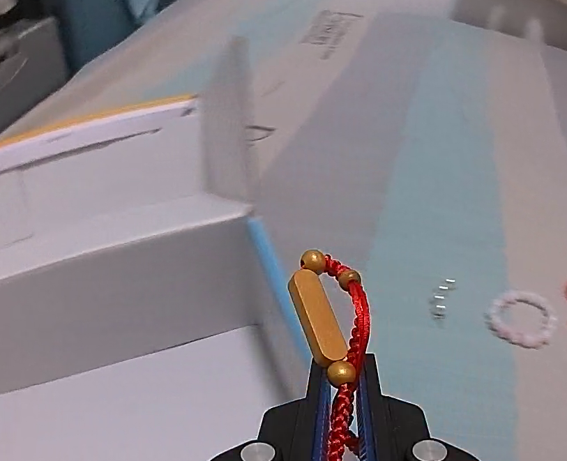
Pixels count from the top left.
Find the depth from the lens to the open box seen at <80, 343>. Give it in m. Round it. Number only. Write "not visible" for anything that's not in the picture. 0.30
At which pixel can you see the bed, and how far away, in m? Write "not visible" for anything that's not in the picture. <415, 176>, 0.53 metres
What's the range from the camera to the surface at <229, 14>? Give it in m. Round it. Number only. 1.00
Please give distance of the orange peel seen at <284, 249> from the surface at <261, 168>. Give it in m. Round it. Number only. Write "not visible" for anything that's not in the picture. not visible
